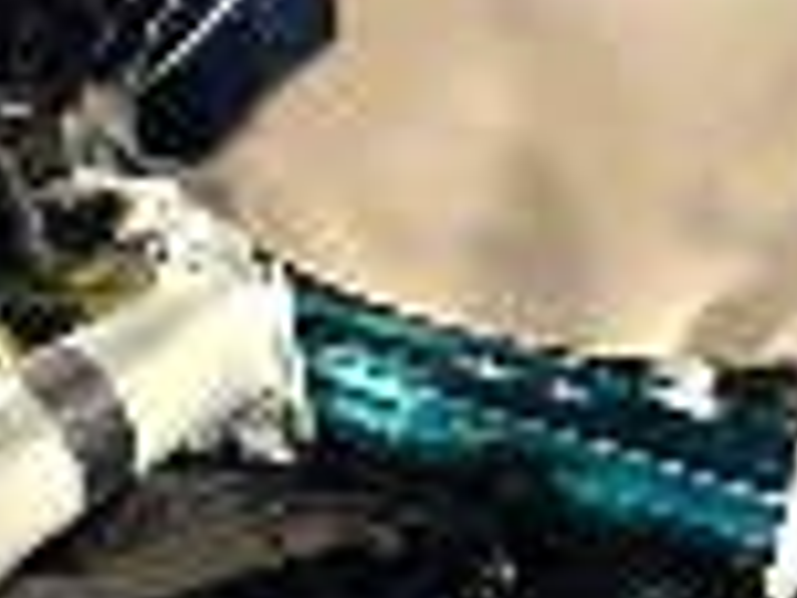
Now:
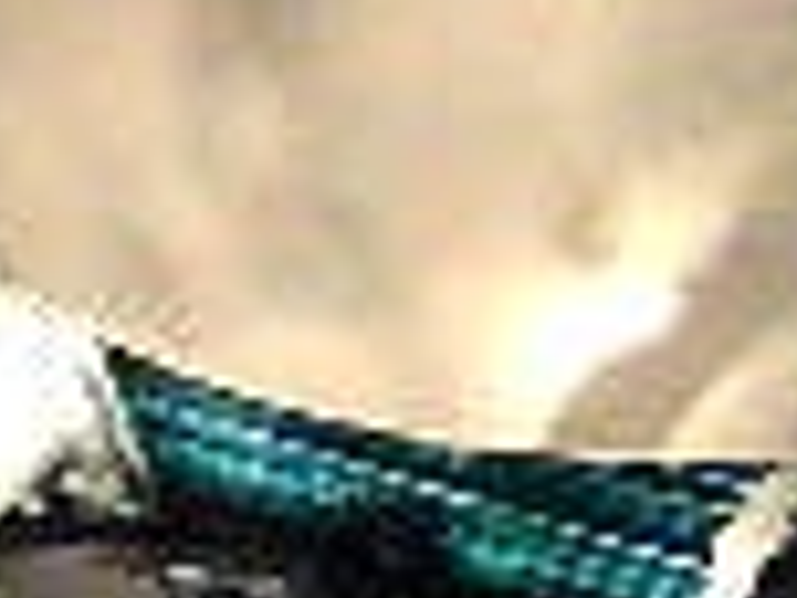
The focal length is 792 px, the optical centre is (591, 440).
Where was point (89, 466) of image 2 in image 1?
[257, 421]
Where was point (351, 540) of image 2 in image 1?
[473, 476]
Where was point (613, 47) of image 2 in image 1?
[729, 95]
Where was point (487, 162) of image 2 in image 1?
[648, 161]
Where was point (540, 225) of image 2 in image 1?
[677, 200]
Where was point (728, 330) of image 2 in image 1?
[788, 267]
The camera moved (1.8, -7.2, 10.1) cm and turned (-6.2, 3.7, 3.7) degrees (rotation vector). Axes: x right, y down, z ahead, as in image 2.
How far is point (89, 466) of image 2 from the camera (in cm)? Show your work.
Same point in image 1: (257, 421)
Lens distortion: too large to triangulate
Depth ≈ 41.0 cm
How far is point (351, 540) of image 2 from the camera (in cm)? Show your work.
Same point in image 1: (473, 476)
Lens distortion: small
With the camera's turn undone = (473, 476) rotated by (6.2, -3.7, -3.7) degrees = (420, 399)
Disparity in y = 399 - 540 = -141 px
Pixels from centre = 399 - 440 = -41 px
Depth = (focal length × move down - pixels from centre × move ahead) / disparity = (792 × (-7.2) - (-41) × 10.1) / (-141) = (-5702.4 - (-414.1)) / (-141) = -5288.3 / (-141) = 37.5 cm
